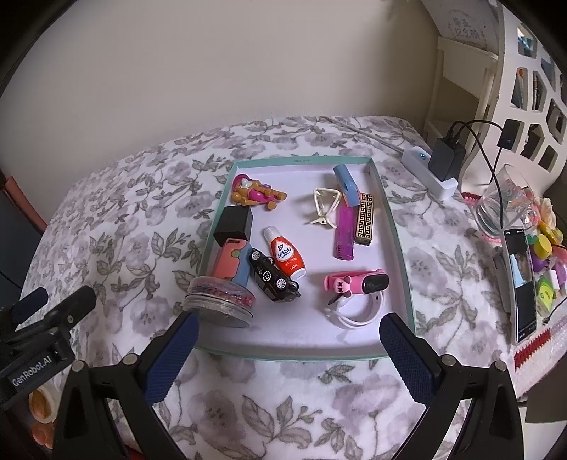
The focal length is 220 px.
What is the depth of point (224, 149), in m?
0.42
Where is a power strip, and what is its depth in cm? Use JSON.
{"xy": [416, 159], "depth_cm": 31.2}
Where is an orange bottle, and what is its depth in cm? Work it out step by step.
Pixel: (288, 259)
Endpoints: (274, 259), (293, 245)
Size in the image = √((293 - 274)² + (259 - 245)²) = 24 px
Physical size ≈ 2.6 cm
Distance from the camera = focal length × physical size / size in the image = 220 × 2.6 / 24 = 23.8 cm
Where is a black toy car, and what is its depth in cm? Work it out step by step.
Pixel: (272, 281)
Endpoints: (249, 256), (292, 300)
Size in the image = √((292 - 249)² + (300 - 256)²) = 62 px
Physical size ≈ 6.7 cm
Distance from the camera = focal length × physical size / size in the image = 220 × 6.7 / 62 = 23.8 cm
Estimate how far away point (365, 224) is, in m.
0.26
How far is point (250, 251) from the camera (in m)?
0.26
